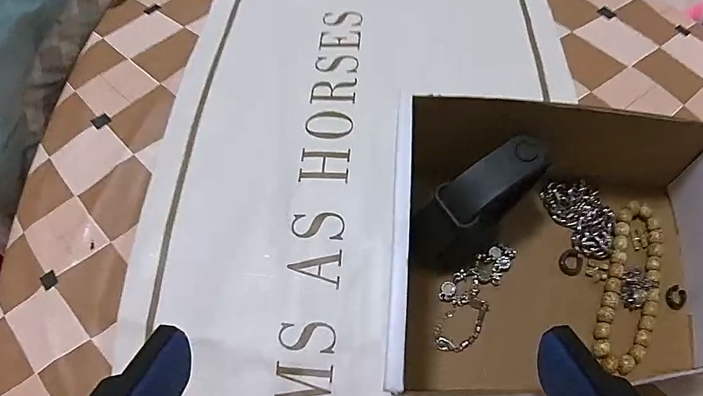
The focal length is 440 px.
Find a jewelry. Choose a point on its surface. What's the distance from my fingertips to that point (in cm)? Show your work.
Where the fingertips would meet: pixel (358, 316), depth ≈ 13.1 cm
Jewelry: pixel (459, 290), depth ≈ 21.3 cm
Ahead = object depth − fingertip depth = 21.3 − 13.1 = 8.2 cm
Right of the fingertips ≈ 5.0 cm
Down from the fingertips ≈ 0.9 cm
Total distance = √(ahead² + right² + down²) = √(8.2² + 5.0² + 0.9²) = 9.6 cm
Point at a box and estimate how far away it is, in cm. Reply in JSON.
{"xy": [680, 166], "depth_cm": 20.4}
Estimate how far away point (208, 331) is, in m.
0.21
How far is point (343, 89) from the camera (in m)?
0.27
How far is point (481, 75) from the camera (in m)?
0.27
